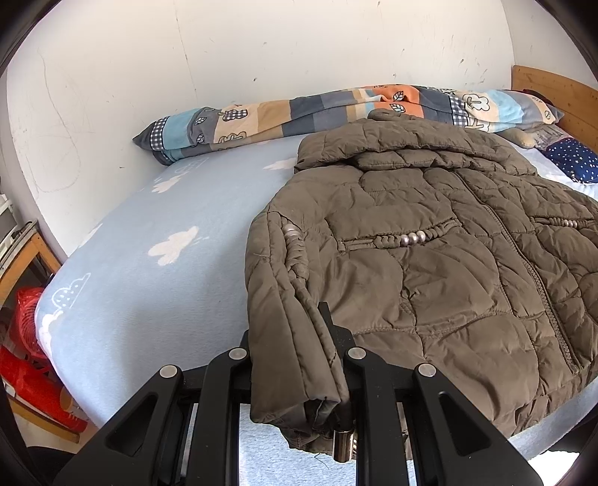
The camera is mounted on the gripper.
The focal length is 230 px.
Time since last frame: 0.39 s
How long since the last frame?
It has been 0.39 s since the last frame.
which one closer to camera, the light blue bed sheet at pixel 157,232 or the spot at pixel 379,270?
The spot at pixel 379,270
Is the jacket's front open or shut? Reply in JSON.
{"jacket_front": "shut"}
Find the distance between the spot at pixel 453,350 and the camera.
4.0 inches
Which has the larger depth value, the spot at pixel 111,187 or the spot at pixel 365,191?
The spot at pixel 111,187
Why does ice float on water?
Ice floats because it is less dense than liquid water.
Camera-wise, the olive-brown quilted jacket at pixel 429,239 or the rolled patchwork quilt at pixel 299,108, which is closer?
The olive-brown quilted jacket
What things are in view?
Jacket, bed, patchwork bedding, black gripper, red items
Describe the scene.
A brown quilted jacket lies spread on a bed with a light blue sheet, and a black gripper is at one of its sleeves. Colourful patchwork bedding lies along a marked white wall. Some red items sit near a wooden piece of furniture on the left.
